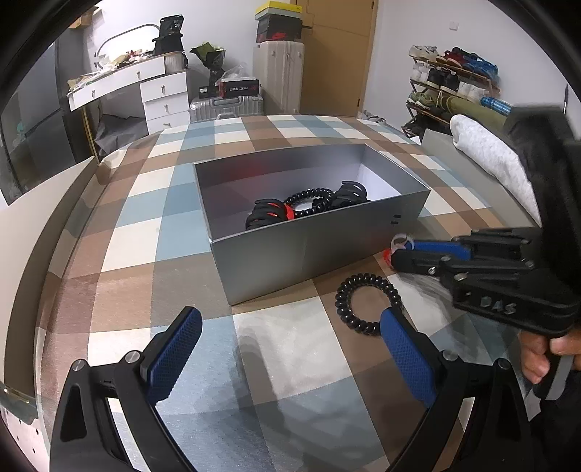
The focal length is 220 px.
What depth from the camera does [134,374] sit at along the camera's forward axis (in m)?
0.053

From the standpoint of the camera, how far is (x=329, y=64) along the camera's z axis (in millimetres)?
1591

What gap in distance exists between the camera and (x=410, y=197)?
15.5 cm

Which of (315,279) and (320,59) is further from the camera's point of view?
(320,59)

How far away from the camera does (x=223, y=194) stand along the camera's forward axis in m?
0.191

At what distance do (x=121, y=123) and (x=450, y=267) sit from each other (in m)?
2.136

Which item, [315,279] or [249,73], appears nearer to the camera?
[315,279]

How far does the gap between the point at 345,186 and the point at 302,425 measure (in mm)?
184

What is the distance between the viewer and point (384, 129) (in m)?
0.507

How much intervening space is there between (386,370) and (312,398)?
2.08 inches

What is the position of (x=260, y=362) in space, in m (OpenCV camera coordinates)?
(-0.018, 0.071, 0.126)

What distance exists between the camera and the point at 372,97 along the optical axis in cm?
183.0

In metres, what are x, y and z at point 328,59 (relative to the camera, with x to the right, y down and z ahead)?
(0.358, -1.808, 1.549)

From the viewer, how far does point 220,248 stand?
0.108 metres

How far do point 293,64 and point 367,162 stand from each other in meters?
1.518

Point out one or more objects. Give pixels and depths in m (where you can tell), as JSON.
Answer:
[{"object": "black spiral hair tie", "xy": [367, 305]}, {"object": "grey open-topped box", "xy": [312, 251], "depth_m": 0.145}, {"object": "checked cloth", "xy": [298, 349], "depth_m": 0.133}]

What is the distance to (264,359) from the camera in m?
0.127

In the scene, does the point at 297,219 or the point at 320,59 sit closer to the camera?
the point at 297,219
